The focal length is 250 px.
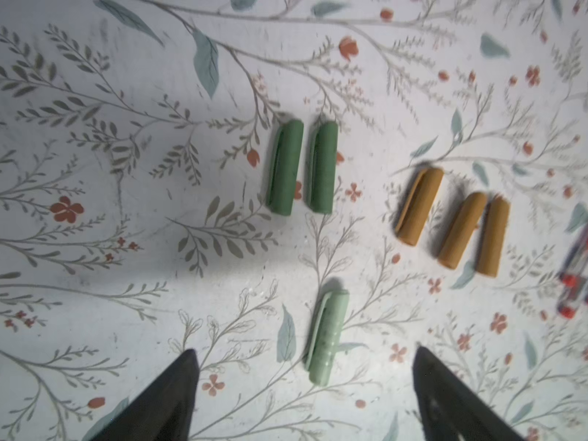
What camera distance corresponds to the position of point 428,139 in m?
0.185

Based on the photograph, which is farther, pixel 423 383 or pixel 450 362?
pixel 450 362

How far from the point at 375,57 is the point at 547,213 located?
0.633 ft

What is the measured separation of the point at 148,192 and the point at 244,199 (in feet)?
0.183

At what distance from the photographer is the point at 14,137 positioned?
0.140 m

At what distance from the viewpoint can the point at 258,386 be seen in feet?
0.524

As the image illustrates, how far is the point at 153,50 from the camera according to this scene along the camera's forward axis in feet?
0.501

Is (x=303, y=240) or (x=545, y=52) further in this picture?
(x=545, y=52)

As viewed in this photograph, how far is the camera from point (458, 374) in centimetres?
18.6

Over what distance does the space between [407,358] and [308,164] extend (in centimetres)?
15.0

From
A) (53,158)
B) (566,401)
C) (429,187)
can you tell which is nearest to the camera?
(53,158)

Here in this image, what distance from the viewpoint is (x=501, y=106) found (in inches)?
7.80

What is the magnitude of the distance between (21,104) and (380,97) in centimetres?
21.7

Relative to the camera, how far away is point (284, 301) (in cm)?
16.4

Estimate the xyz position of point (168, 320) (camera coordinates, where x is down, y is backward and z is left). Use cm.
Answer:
(5.6, -15.1, 7.5)

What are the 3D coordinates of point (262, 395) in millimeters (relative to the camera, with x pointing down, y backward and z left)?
(106, -160, 20)

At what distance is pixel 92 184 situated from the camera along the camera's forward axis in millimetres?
146

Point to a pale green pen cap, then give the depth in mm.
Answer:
(327,336), 157 mm
